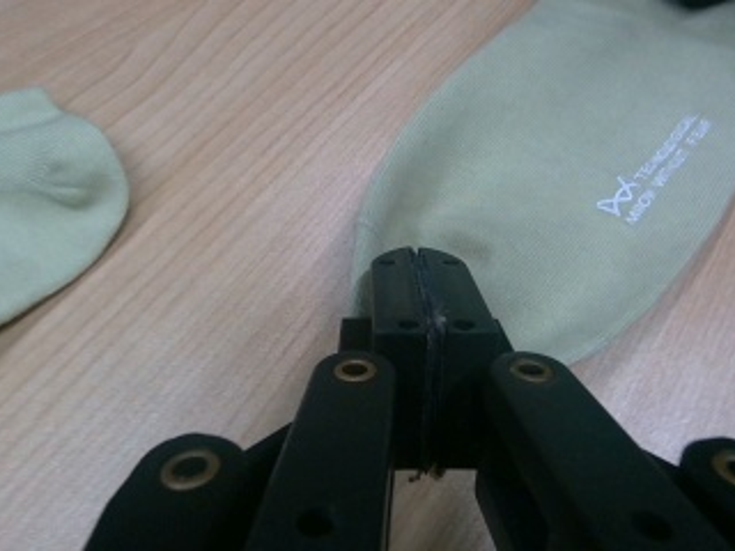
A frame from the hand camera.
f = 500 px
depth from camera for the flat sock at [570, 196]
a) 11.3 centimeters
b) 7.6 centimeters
a

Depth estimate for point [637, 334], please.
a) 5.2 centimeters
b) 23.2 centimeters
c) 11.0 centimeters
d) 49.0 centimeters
c

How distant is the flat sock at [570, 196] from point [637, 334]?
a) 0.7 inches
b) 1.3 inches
b

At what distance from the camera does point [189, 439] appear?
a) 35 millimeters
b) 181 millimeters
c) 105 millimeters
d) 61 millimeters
d

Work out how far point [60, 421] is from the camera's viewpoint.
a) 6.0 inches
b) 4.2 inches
b

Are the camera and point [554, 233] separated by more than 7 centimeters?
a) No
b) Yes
b

